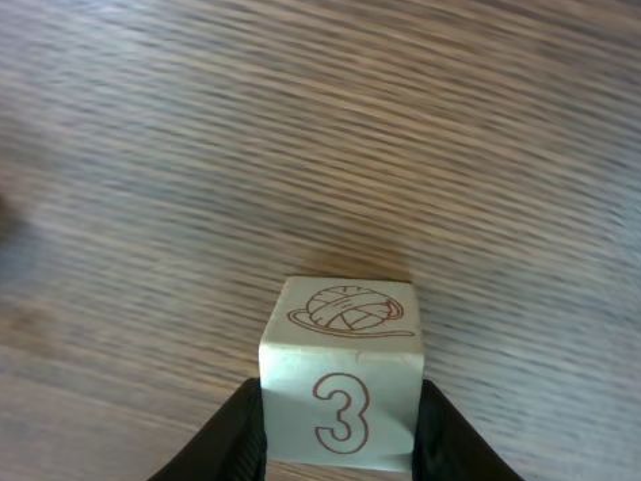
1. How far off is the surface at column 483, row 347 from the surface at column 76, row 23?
Straight line: 11.5 cm.
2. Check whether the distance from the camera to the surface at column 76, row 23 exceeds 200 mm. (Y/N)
N
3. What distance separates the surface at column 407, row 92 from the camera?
Estimated at 8.7 cm.
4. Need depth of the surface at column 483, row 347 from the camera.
Somewhere near 10.8 cm.
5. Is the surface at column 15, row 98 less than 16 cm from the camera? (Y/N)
Y
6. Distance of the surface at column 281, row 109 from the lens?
Close to 9.1 cm.
